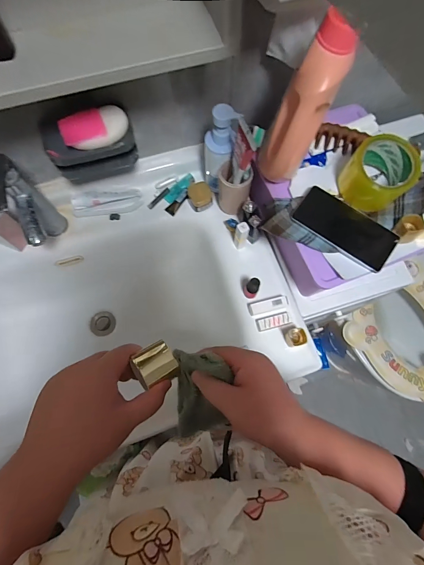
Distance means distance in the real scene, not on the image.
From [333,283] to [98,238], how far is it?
46.4 centimetres

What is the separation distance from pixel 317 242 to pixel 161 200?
0.332 meters

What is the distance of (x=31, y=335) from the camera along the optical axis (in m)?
0.672

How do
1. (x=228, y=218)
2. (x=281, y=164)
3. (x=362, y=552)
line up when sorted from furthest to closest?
(x=228, y=218) → (x=281, y=164) → (x=362, y=552)

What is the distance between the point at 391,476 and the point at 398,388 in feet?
2.513

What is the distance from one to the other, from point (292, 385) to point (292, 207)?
3.202 ft

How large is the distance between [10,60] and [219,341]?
536 millimetres

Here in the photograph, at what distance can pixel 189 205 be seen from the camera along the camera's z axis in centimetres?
63.1

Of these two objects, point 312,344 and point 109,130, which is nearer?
point 109,130

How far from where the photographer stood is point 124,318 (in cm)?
70.0

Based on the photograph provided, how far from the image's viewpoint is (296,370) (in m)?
0.523

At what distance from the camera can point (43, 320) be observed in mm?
686

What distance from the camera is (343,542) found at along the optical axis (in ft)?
0.532

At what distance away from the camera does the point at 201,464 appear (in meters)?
0.351

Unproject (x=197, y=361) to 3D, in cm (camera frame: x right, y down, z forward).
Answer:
(-1.4, 7.3, 27.5)

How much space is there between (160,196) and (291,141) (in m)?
0.309

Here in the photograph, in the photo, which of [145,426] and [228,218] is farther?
[228,218]

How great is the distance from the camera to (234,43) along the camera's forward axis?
475 mm

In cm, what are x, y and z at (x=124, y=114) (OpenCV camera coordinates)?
(-12.9, -24.9, 45.4)

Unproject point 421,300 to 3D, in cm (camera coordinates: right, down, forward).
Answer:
(68.4, 5.9, 96.9)

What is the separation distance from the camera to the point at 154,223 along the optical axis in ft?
2.070

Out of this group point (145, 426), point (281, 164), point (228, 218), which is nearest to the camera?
point (281, 164)

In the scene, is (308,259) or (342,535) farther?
(308,259)
